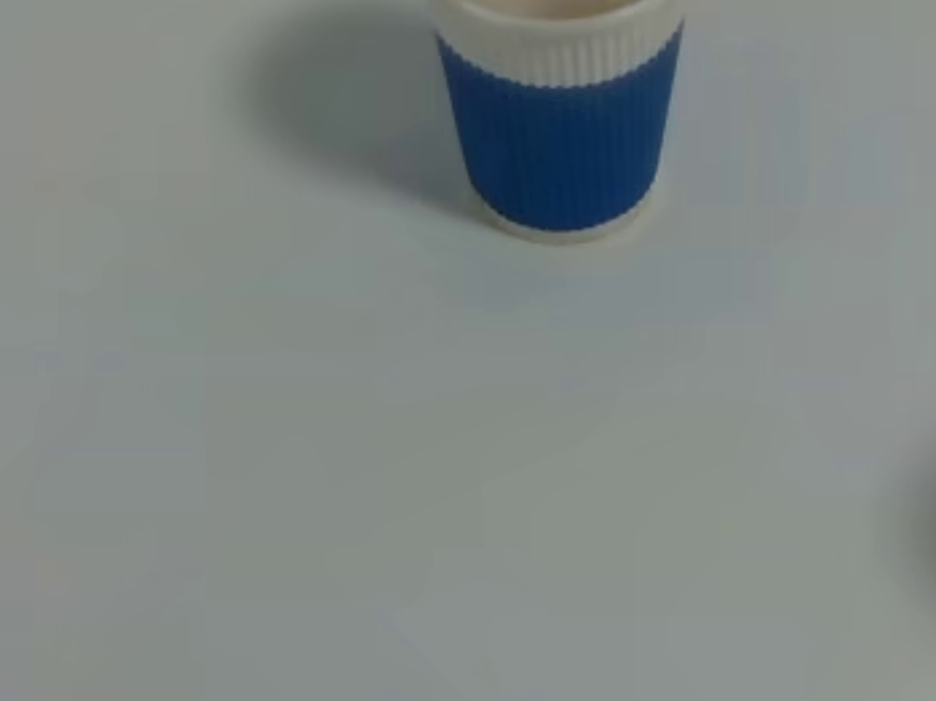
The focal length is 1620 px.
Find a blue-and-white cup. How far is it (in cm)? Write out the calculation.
Location: (557, 38)
Opposite edges: (442, 53), (677, 53)
Size in pixels = 677 - 442 = 235 px
True size ≈ 6.0 cm
Depth = focal length × true size / size in pixels = 1620 × 6.0 / 235 = 41.4 cm
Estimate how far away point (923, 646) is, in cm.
38.0
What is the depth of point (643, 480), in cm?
41.2
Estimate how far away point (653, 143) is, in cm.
44.8
